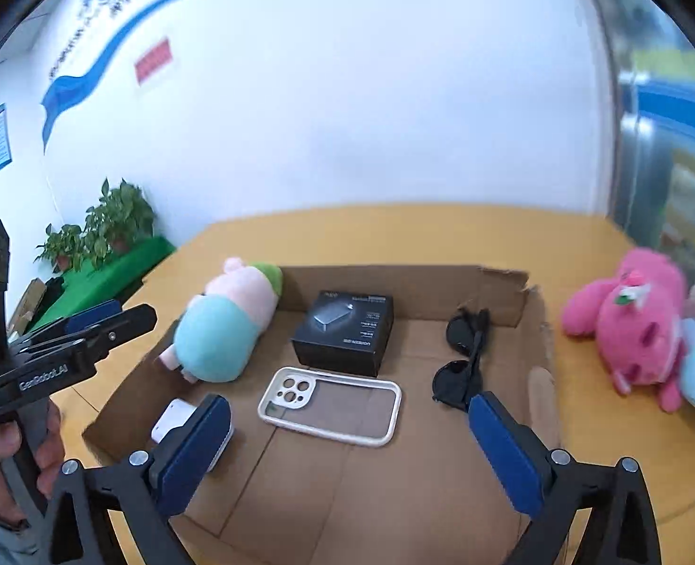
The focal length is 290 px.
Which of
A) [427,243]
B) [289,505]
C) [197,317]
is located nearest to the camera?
[289,505]

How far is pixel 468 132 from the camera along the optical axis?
2.059 ft

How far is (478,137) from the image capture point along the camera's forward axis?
0.627 meters

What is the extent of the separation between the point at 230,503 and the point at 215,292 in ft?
0.805

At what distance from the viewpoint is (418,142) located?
685 millimetres

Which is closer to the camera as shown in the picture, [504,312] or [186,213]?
[504,312]

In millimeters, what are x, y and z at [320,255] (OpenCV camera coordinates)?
(-56, -57, 594)

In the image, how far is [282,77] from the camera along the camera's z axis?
0.655 m

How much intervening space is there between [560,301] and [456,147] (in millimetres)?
489

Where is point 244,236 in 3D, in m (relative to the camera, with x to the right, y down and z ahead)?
(-0.291, -0.134, 0.786)

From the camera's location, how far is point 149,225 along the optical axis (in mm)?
1038

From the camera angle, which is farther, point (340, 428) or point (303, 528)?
point (340, 428)

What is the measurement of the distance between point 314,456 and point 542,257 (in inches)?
19.90

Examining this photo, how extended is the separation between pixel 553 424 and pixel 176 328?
1.380 feet

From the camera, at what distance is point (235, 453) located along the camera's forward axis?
0.816 ft

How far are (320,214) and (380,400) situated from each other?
2.056ft

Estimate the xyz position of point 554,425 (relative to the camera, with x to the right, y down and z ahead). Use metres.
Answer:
(0.156, 0.102, 0.155)

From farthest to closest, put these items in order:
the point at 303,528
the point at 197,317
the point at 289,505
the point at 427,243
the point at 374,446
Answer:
the point at 427,243 → the point at 197,317 → the point at 374,446 → the point at 289,505 → the point at 303,528

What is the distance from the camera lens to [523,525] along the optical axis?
137 mm

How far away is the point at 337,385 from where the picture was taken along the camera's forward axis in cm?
30.9

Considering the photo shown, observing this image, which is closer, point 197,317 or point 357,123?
point 197,317

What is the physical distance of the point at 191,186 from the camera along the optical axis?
0.938 m

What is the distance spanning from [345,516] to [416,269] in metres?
0.280
